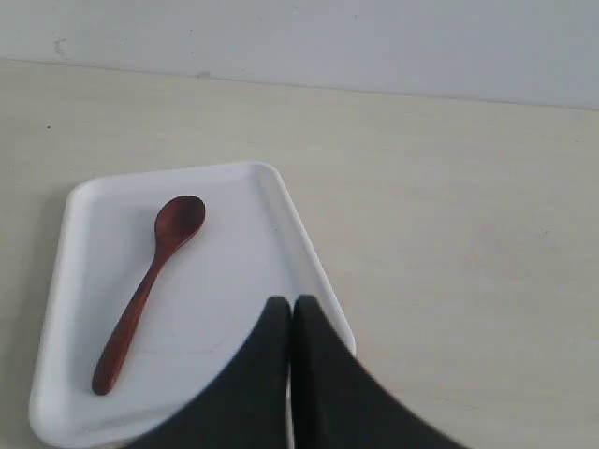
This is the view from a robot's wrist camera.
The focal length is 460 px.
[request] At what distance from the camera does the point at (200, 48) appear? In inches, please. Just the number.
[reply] 25.4
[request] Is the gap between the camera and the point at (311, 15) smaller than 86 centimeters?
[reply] yes
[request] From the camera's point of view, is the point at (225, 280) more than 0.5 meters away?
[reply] no
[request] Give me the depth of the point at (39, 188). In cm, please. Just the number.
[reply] 44.5
